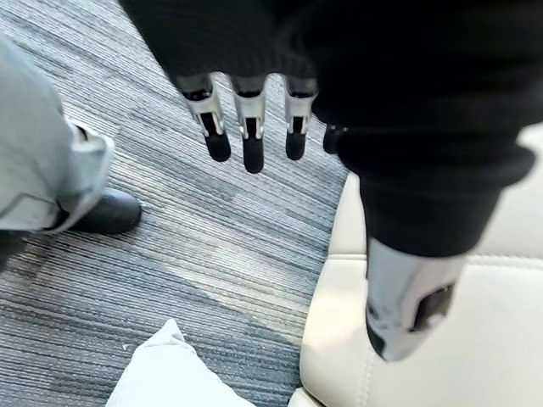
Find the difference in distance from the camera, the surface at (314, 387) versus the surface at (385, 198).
323 mm

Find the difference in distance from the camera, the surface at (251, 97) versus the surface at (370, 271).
64 mm

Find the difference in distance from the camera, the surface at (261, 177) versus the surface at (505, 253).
306 mm

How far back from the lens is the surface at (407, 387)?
241 mm

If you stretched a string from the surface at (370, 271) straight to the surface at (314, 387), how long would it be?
395 mm

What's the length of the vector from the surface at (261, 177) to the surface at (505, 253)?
396 mm

